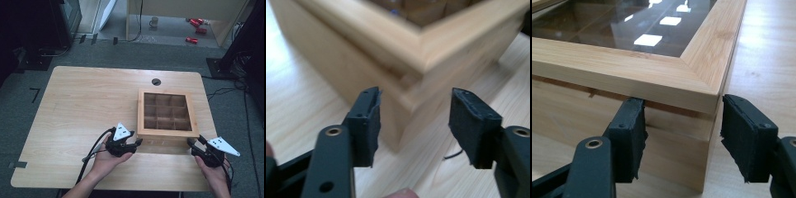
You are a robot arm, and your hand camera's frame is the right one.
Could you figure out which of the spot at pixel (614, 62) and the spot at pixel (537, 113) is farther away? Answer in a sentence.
The spot at pixel (537, 113) is the more distant one.
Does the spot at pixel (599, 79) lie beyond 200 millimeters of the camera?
No.
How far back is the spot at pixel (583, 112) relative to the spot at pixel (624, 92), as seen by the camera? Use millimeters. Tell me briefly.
48 millimeters, approximately.
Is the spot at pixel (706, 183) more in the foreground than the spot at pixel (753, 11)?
Yes.
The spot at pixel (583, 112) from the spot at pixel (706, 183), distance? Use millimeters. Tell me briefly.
About 109 millimeters apart.
